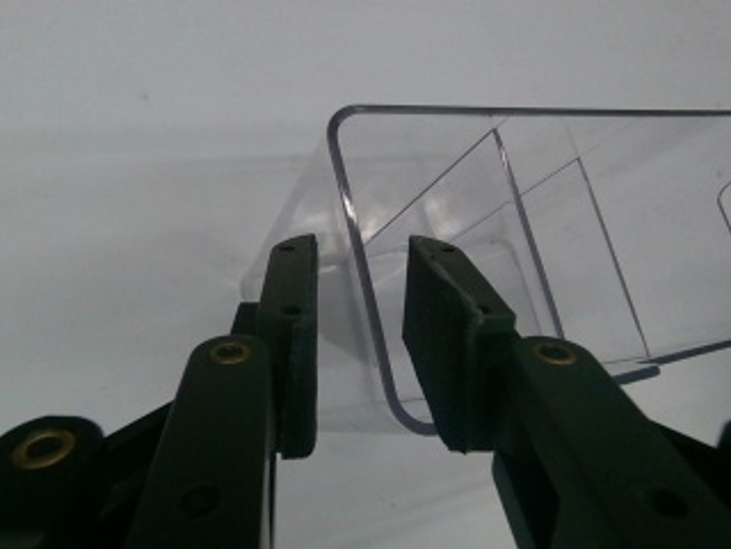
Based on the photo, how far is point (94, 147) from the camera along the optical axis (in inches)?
6.80

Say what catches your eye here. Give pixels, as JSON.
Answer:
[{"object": "clear plastic divided bin", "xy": [542, 241]}]

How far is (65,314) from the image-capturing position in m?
0.154

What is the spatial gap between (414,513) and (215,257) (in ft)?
0.384

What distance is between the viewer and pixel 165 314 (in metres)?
0.166

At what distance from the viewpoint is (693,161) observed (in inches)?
5.77

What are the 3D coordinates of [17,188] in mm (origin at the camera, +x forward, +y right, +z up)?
(159, -118, 29)

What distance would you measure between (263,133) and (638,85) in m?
0.240

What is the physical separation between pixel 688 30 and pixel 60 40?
0.383 m

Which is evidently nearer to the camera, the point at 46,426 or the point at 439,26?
the point at 46,426

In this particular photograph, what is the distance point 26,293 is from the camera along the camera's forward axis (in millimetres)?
151

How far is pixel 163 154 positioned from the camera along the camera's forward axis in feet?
0.598

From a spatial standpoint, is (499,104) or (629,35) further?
(629,35)

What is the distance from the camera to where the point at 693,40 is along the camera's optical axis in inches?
13.78

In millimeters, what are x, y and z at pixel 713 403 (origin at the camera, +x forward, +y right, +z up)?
(254, 170, -63)

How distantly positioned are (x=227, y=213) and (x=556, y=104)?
193 mm

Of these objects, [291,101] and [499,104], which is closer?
[291,101]

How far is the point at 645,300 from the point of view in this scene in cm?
24.5
